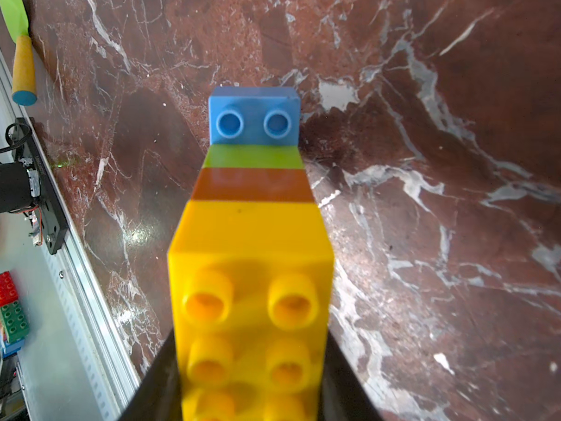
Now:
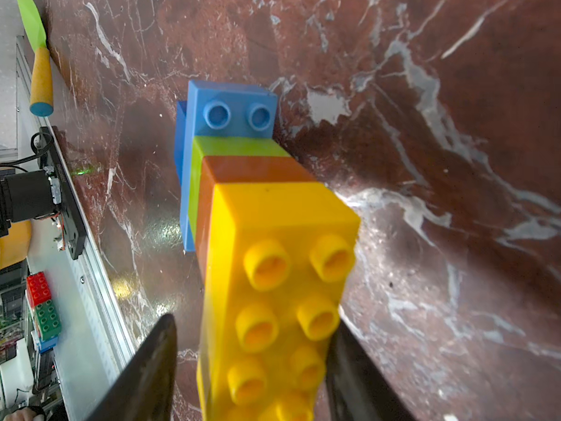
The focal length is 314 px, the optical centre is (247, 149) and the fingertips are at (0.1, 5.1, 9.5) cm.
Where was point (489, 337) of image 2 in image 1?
[473, 283]
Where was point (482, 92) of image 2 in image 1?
[471, 83]
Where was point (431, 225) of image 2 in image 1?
[427, 193]
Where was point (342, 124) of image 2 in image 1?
[350, 110]
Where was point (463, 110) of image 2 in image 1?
[456, 98]
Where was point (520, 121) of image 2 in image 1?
[501, 106]
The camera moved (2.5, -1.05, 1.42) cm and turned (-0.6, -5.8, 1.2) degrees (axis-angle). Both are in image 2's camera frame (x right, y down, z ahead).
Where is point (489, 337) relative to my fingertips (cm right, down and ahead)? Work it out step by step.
Same point in image 1: (473, 283)
Lens distortion: small
Corrected for the turn = (473, 283) rotated by (0.6, 5.8, -1.2) degrees = (527, 285)
Disparity in y = 285 − 337 = -52 px
Pixels from centre = 285 − 149 = 136 px
Depth = (focal length × move down − pixels from centre × move ahead) / disparity = (314 × (-1.05) − 136 × 1.42) / (-52) = (-329.7 − 193.12) / (-52) = -522.82 / (-52) = 10.1 cm
Right of the camera ≈ 7.8 cm
Down from the camera ≈ 5.7 cm
Offset = (right, down, depth) − fingertips = (7.8, 5.7, 10.1) − (0.1, 5.1, 9.5) = (7.7, 0.6, 0.6) cm
Between the fingers? no
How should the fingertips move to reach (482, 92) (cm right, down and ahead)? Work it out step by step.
Same point in image 1: (471, 83)
Lens distortion: small
Corrected for the turn = (471, 83) rotated by (0.6, 5.8, -1.2) degrees = (522, 68)
Disparity in x = 522 − 482 = 40 px
Pixels from centre = 522 − 247 = 275 px
Depth = (focal length × move right − pixels from centre × move ahead) / disparity = (314 × 2.5 − 275 × 1.42) / 40 = (785 − 390.5) / 40 = 394.5 / 40 = 9.9 cm
Right of the camera = (x − centre x) × depth / focal length = (482 − 247) × 9.9 / 314 = 7.4 cm
Down from the camera = (y − centre y) × depth / focal length = (92 − 149) × 9.9 / 314 = -1.8 cm
Offset = (right, down, depth) − fingertips = (7.4, -1.8, 9.9) − (0.1, 5.1, 9.5) = (7.3, -6.9, 0.4) cm
Between the fingers? no
